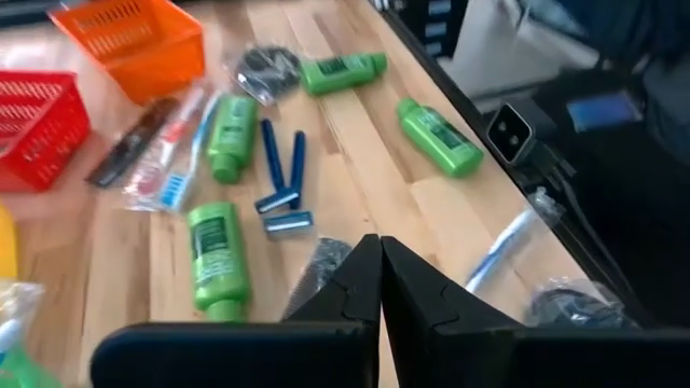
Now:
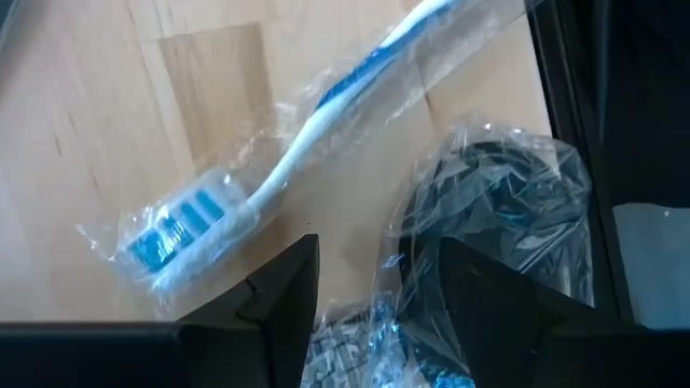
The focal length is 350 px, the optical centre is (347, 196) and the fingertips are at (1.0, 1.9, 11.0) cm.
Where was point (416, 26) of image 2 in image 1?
[503, 243]
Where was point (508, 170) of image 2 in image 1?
[571, 297]
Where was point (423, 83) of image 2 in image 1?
[512, 267]
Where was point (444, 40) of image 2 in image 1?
[516, 248]
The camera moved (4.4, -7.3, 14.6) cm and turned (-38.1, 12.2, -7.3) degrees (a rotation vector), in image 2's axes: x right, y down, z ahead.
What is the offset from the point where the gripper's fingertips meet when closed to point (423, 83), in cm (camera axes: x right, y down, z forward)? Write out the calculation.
Match in image 1: (512, 267)
Lens distortion: too large to triangulate
Estimated depth ~ 12.2 cm
Right of the camera = (x - centre x) * depth / focal length = (423 - 347) * 12.2 / 350 = 2.6 cm
Down from the camera = (y - centre y) * depth / focal length = (83 - 196) * 12.2 / 350 = -3.9 cm
From the fingertips = (right, down, depth) - fingertips = (2.6, -3.9, 12.2) - (1.0, 1.9, 11.0) = (1.6, -5.8, 1.2) cm
Is that point where the fingertips would close? no
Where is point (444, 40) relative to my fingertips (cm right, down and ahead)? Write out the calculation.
Match in image 1: (516, 248)
Lens distortion: small, but the parallax is too slight for a reliable depth
Estimated depth ~ 12.2 cm
Right of the camera = (x - centre x) * depth / focal length = (444 - 347) * 12.2 / 350 = 3.4 cm
Down from the camera = (y - centre y) * depth / focal length = (40 - 196) * 12.2 / 350 = -5.4 cm
From the fingertips = (right, down, depth) - fingertips = (3.4, -5.4, 12.2) - (1.0, 1.9, 11.0) = (2.4, -7.3, 1.2) cm
Is that point where the fingertips would close? no
